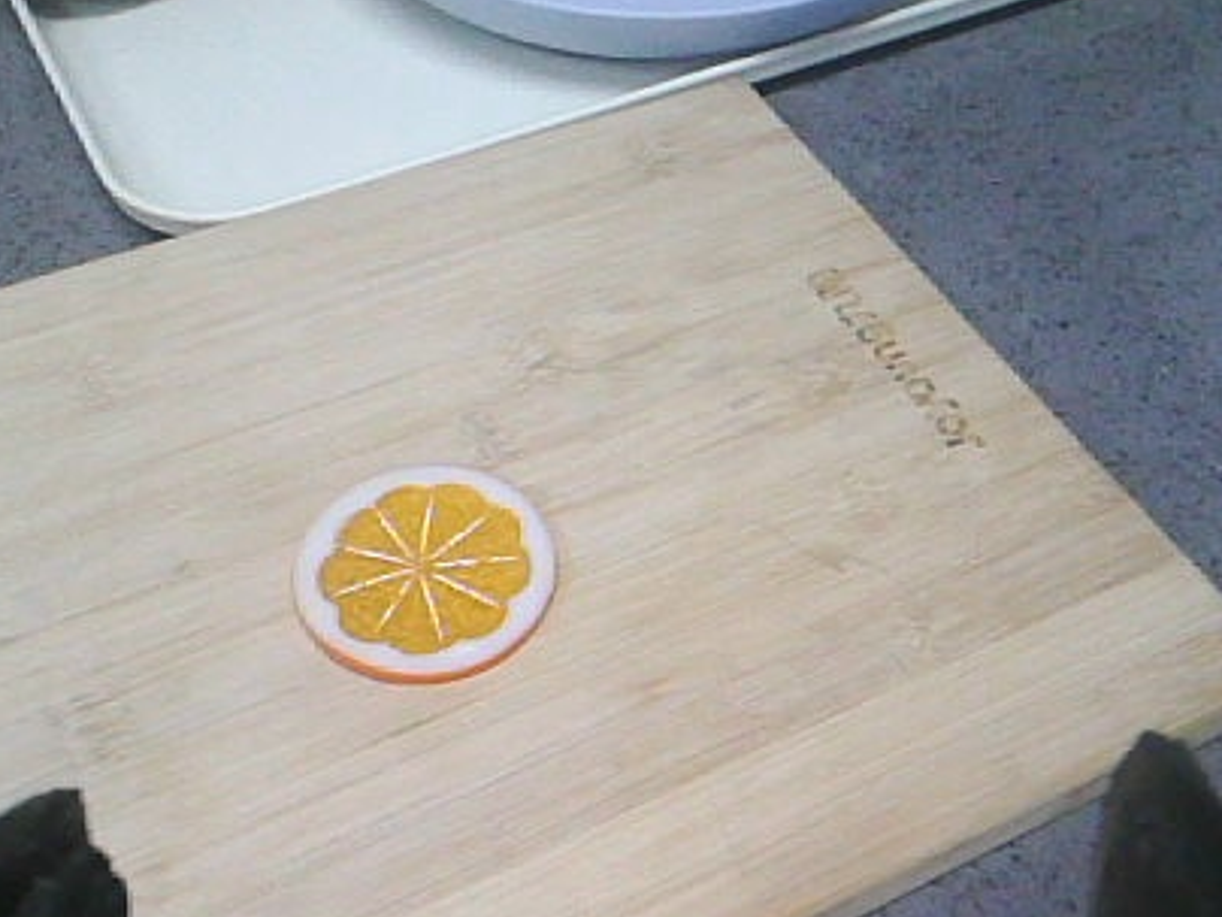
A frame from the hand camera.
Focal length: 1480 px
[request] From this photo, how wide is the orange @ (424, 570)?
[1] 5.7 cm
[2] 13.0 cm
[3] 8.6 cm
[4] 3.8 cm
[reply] [1]
